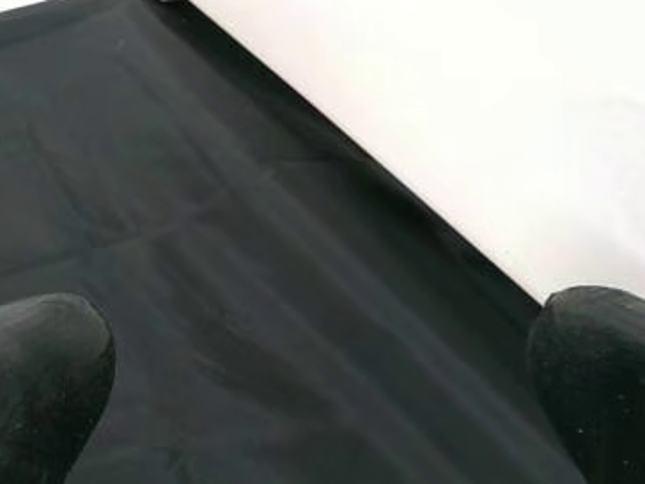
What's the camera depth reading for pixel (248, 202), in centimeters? ~41.1 cm
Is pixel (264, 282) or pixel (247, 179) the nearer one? pixel (264, 282)
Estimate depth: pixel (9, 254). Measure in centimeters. ~36.9 cm
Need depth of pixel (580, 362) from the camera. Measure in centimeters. ~8.9 cm
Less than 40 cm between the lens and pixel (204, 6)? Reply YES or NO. NO
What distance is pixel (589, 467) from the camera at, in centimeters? ~8.8 cm
